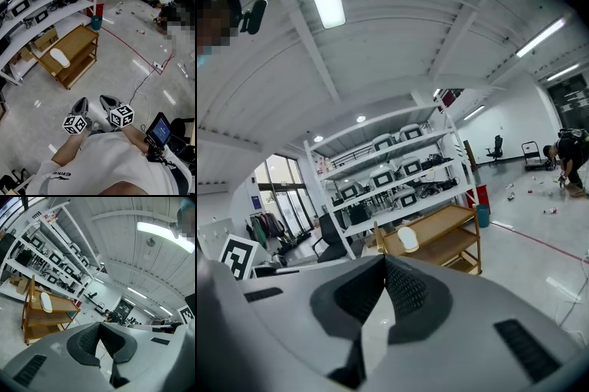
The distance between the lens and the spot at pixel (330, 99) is 152 cm.
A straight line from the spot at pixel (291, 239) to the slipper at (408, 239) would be 529 cm long.
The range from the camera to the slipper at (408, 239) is 67 cm.
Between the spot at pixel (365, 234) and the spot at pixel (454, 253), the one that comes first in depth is the spot at pixel (454, 253).
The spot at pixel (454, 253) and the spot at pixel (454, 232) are 26 cm apart.
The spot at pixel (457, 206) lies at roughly 86 cm from the camera.
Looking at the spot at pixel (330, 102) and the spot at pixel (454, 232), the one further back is the spot at pixel (330, 102).
